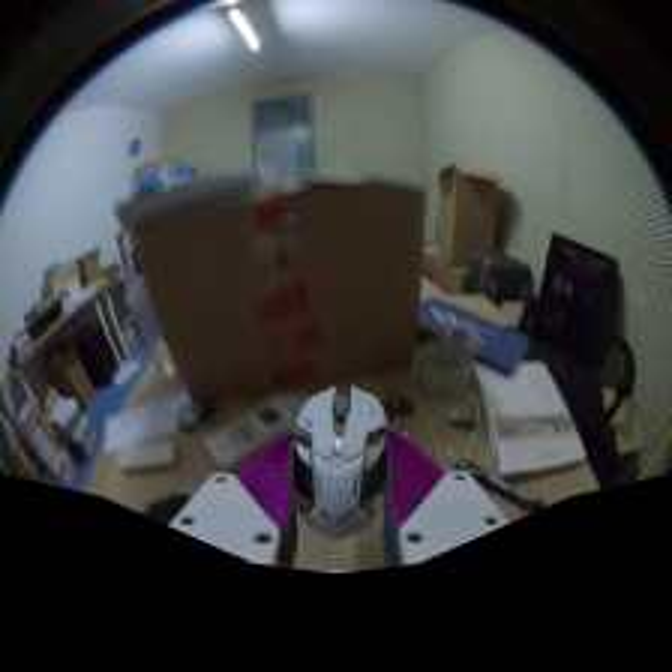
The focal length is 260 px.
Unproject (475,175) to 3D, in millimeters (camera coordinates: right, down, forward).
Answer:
(985, -1133, 1401)

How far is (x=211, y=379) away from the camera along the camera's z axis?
39.5 cm

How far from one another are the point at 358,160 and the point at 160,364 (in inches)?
139.71

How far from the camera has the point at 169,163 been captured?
224.3 cm

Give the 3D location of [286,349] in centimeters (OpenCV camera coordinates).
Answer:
(-7.6, 2.1, 39.3)

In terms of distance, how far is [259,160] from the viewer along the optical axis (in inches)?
116.00

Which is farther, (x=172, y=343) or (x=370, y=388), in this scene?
(x=370, y=388)

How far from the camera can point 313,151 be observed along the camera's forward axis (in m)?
2.909

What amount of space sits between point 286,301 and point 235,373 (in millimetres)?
149

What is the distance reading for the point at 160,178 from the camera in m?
2.247

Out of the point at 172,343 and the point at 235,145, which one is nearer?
the point at 172,343

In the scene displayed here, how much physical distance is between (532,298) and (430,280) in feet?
4.842

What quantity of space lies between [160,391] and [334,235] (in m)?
0.446

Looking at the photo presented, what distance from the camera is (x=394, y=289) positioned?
0.384 meters

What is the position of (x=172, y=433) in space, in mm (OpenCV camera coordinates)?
(-268, 160, 345)

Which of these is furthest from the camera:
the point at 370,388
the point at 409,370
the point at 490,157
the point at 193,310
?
the point at 490,157

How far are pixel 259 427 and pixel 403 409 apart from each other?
0.209m

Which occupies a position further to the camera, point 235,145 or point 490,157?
point 235,145

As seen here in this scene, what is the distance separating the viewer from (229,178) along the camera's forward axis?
1.031ft

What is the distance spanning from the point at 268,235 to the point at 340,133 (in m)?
3.600

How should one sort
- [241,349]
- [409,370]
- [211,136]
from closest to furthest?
1. [241,349]
2. [409,370]
3. [211,136]

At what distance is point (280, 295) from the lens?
0.348 m

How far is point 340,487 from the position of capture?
108 millimetres
